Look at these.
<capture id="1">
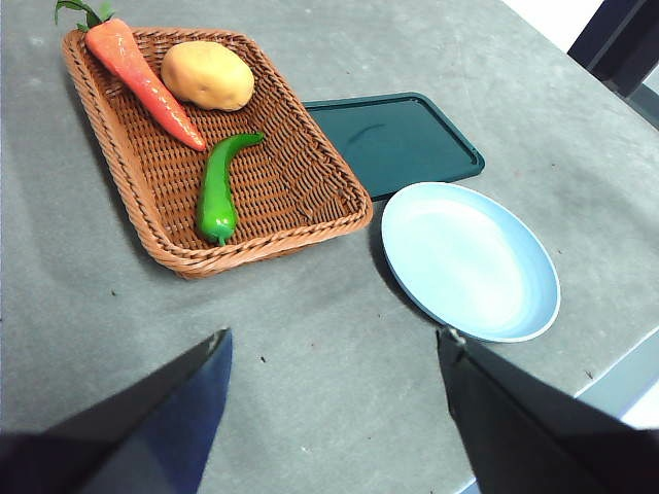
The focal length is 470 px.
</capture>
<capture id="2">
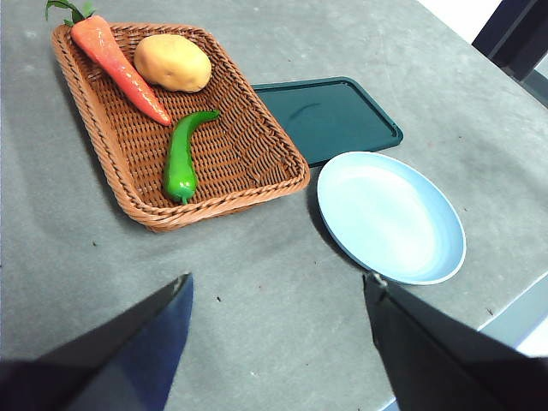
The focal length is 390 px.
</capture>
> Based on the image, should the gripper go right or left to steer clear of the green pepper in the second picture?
right
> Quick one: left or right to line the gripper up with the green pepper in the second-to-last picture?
left
